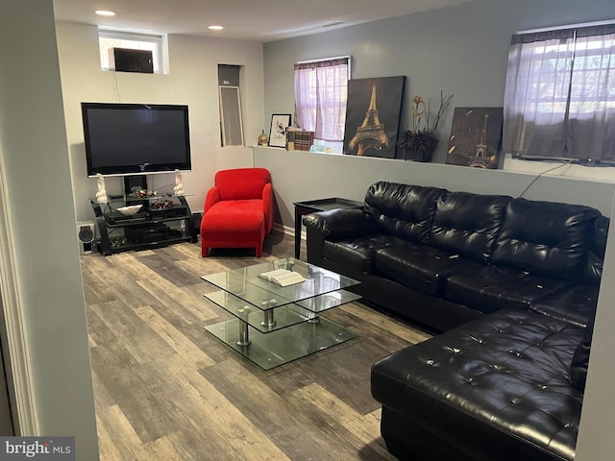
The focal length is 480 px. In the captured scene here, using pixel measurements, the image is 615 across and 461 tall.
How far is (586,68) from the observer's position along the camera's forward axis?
330cm

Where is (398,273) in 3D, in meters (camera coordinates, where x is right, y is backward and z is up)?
(0.64, -3.41, -0.30)

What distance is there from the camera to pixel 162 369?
2850 mm

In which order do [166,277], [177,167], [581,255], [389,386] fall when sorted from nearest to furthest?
1. [389,386]
2. [581,255]
3. [166,277]
4. [177,167]

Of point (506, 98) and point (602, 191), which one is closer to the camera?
point (602, 191)

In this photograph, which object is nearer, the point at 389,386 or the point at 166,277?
the point at 389,386

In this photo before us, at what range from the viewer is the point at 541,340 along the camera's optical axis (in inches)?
88.7

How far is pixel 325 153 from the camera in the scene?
538 cm

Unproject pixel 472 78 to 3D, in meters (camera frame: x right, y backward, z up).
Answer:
(1.39, -4.06, 1.28)

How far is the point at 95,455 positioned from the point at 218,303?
1724 mm

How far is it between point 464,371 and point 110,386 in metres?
1.89

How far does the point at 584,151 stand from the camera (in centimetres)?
336

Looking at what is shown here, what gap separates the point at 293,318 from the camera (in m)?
3.19

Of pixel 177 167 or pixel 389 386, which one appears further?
pixel 177 167

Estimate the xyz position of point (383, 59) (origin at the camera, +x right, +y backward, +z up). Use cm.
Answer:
(76, -479, 170)

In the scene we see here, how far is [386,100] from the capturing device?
474 centimetres

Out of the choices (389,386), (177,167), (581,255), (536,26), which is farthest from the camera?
(177,167)

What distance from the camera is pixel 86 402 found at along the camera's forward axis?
143 cm

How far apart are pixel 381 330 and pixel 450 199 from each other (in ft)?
3.86

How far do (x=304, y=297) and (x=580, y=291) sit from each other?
1.64 meters

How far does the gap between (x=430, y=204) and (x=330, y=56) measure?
7.87 ft

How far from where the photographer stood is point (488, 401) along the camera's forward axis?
173 centimetres

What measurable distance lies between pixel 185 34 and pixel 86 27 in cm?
107
